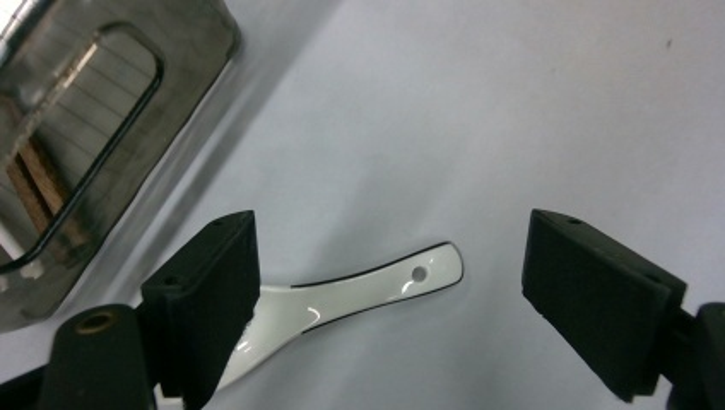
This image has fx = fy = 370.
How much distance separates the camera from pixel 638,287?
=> The camera is 6.4 centimeters from pixel 638,287.
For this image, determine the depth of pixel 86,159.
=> Around 15.5 centimeters.
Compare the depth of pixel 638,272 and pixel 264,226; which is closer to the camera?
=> I'd say pixel 638,272.
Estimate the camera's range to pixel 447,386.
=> Around 14.8 centimeters.
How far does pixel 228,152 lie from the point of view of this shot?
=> Somewhere near 15.6 centimeters.
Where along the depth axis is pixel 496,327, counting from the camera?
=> It's about 15.0 centimeters away.
